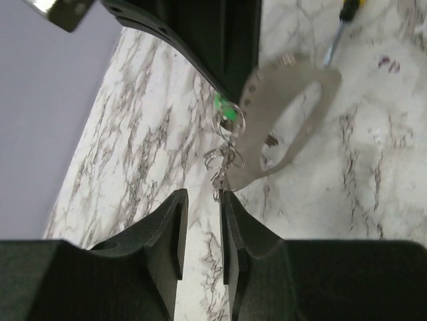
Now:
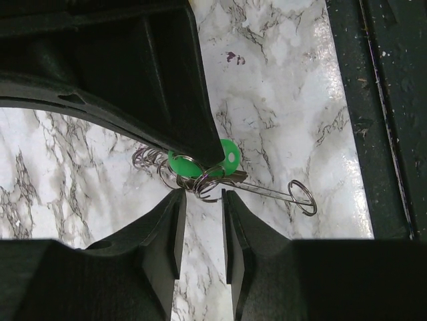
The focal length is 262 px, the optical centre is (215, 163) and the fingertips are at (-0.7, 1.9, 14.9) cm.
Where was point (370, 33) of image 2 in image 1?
out of view
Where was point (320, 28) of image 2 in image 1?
out of view
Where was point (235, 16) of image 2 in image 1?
[409, 20]
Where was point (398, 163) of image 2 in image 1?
out of view
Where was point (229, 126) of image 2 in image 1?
[349, 132]
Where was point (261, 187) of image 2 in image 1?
[357, 210]
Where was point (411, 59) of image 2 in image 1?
out of view
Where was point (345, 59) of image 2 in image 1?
out of view
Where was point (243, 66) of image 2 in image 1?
[394, 74]
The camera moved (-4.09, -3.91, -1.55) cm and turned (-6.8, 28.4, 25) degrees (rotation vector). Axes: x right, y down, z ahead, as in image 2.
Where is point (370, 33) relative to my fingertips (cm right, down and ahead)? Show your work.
Match in image 1: out of view, so can't triangulate
Depth by eye ≈ 22.9 cm
Right of the camera ≈ 13.7 cm
Down from the camera ≈ -11.5 cm
Offset = (right, down, depth) - fingertips = (13.7, -11.5, 22.9) - (-0.7, 1.9, 14.9) = (14.4, -13.4, 8.0) cm
Between the fingers? no
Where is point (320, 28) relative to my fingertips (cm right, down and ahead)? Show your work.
Match in image 1: out of view, so can't triangulate
Depth by eye ≈ 23.4 cm
Right of the camera ≈ 9.5 cm
Down from the camera ≈ -12.2 cm
Offset = (right, down, depth) - fingertips = (9.5, -12.2, 23.4) - (-0.7, 1.9, 14.9) = (10.2, -14.1, 8.5) cm
Between the fingers? no
